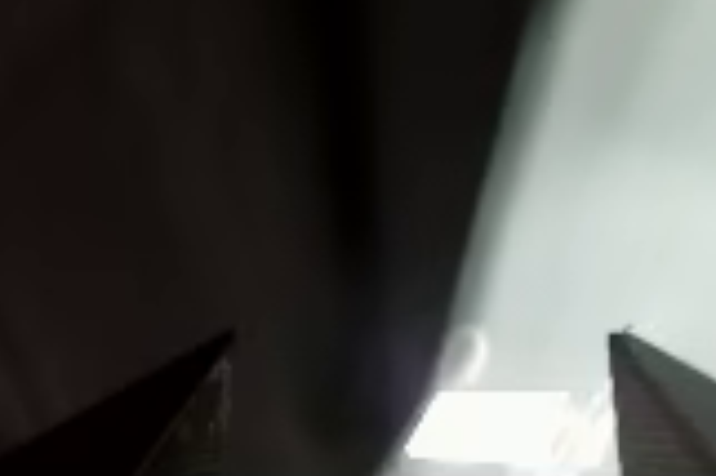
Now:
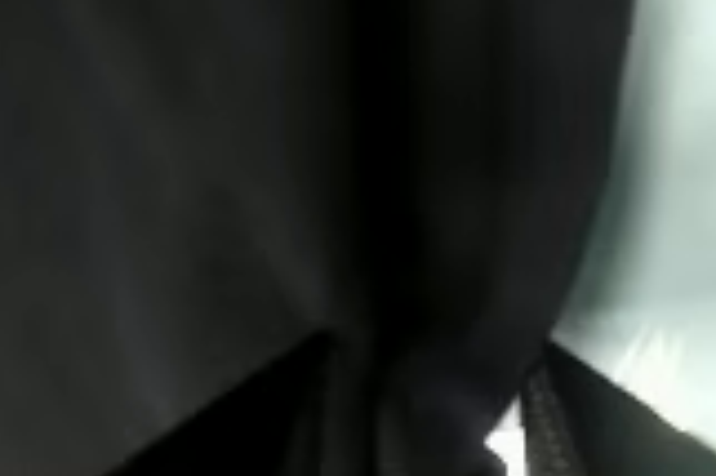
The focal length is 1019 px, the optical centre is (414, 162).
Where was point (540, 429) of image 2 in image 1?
moved
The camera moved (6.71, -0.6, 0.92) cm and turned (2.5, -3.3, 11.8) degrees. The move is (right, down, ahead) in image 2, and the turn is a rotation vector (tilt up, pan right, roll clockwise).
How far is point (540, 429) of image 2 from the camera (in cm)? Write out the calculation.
Match in image 1: it moved, so can't triangulate
Estimated depth ≈ 17.7 cm
